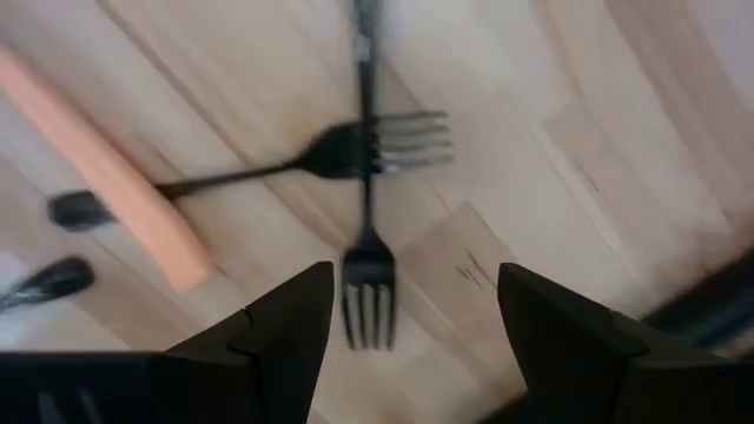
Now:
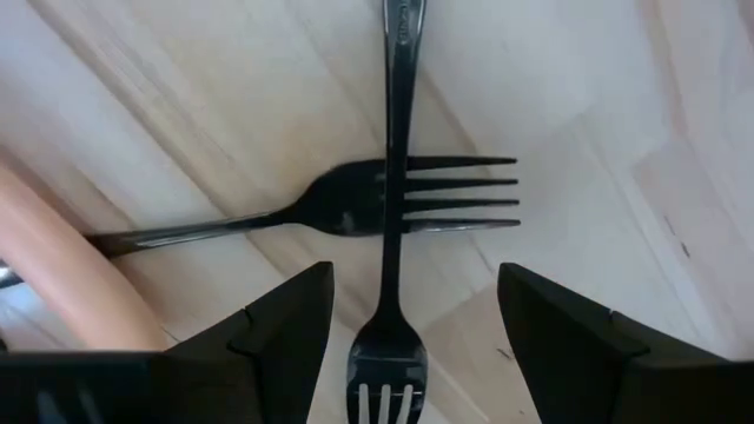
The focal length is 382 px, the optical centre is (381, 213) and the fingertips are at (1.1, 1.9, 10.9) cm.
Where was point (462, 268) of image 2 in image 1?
[420, 199]
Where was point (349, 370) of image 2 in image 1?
[341, 283]
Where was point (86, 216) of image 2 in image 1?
[153, 171]
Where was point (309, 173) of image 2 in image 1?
[306, 132]
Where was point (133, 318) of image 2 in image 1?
[192, 255]
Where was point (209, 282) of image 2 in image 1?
[238, 218]
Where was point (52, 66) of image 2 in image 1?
[129, 65]
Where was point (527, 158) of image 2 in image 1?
[461, 116]
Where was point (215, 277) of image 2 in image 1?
[242, 214]
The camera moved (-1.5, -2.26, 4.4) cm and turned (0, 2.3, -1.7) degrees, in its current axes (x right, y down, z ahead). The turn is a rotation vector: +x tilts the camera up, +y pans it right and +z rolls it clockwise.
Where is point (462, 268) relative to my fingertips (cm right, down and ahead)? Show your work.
Same point in image 1: (420, 199)
Lens distortion: small
With the camera's turn undone = (420, 199) rotated by (0, -2.3, 1.7) degrees = (405, 200)
Parallax in y = 200 - 268 = -68 px
Pixels from centre = 200 - 213 = -13 px
Depth = (focal length * move down - pixels from centre * move ahead) / parallax = (382 * (-2.26) - (-13) * 4.4) / (-68) = (-863.32 - (-57.2)) / (-68) = -806.12 / (-68) = 11.9 cm
Right of the camera = (x - centre x) * depth / focal length = (462 - 381) * 11.9 / 382 = 2.5 cm
Down from the camera = (y - centre y) * depth / focal length = (268 - 213) * 11.9 / 382 = 1.7 cm
Offset = (right, down, depth) - fingertips = (2.5, 1.7, 11.9) - (1.1, 1.9, 10.9) = (1.4, -0.2, 1.0) cm
Between the fingers? maybe
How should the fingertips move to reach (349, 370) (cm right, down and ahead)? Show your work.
Same point in image 1: (341, 283)
Lens distortion: small
With the camera's turn undone = (341, 283) rotated by (0, -2.3, 1.7) degrees = (323, 282)
Parallax in y = 282 - 370 = -88 px
Pixels from centre = 282 - 213 = 69 px
Depth = (focal length * move down - pixels from centre * move ahead) / parallax = (382 * (-2.26) - 69 * 4.4) / (-88) = (-863.32 - 303.6) / (-88) = -1166.92 / (-88) = 13.3 cm
Right of the camera = (x - centre x) * depth / focal length = (349 - 381) * 13.3 / 382 = -1.1 cm
Down from the camera = (y - centre y) * depth / focal length = (370 - 213) * 13.3 / 382 = 5.5 cm
Offset = (right, down, depth) - fingertips = (-1.1, 5.5, 13.3) - (1.1, 1.9, 10.9) = (-2.2, 3.6, 2.4) cm
Between the fingers? no
